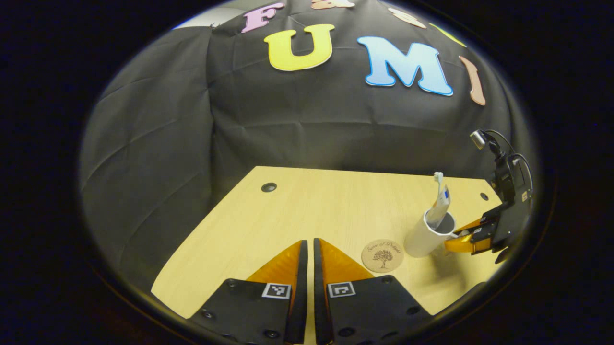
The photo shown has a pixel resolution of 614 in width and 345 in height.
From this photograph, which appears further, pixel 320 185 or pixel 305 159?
pixel 305 159

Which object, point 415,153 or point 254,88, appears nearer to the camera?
point 415,153

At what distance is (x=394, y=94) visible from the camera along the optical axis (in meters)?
0.466

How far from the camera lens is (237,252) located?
0.862 feet

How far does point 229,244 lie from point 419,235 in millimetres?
393

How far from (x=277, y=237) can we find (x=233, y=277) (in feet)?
0.469

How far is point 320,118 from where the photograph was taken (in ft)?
2.050

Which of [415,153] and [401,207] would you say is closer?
[401,207]

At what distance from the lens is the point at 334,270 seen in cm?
8.7

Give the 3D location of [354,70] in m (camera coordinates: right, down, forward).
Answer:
(0.198, -0.495, 0.472)

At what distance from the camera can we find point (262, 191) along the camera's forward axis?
0.459 m

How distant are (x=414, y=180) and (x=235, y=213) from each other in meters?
0.592

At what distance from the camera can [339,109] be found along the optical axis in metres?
0.581

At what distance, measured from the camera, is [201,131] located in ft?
2.311

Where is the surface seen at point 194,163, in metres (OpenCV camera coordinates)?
(-0.649, -0.070, 0.707)

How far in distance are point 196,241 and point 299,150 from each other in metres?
0.610

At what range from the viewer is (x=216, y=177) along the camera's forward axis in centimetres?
92.1

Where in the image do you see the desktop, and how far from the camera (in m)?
[307, 211], 0.375 m
